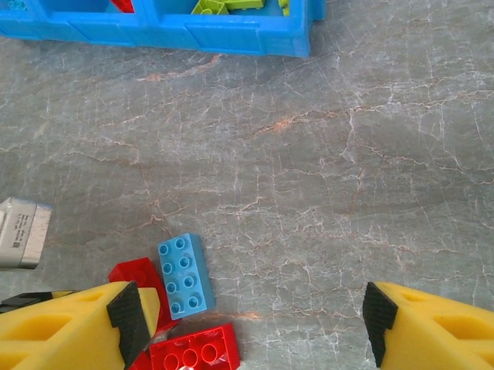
The left/right gap between the gripper fingers and the blue lego near (187, 287) measures 5.0 cm left.
Ignoring sideways offset, the blue lego near (187, 287) is ahead of the fingertips along the gripper's axis by 11.0 cm.
